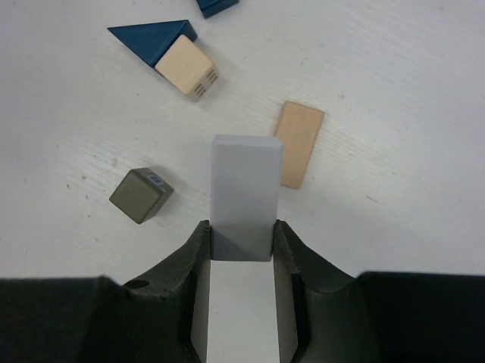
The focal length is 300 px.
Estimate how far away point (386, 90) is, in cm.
21.1
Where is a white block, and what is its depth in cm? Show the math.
Pixel: (244, 197)
Endpoints: (242, 261), (248, 136)
Apparent span = sqrt((248 - 242)^2 + (261 - 136)^2) = 125 px
Actual span: about 5.7 cm
Distance from the camera = focal length * actual span / apparent span = 300 * 5.7 / 125 = 13.7 cm
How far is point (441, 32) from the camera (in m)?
0.198
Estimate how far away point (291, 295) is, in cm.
7.1
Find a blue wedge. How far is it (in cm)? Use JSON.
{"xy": [151, 38], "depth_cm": 19.6}
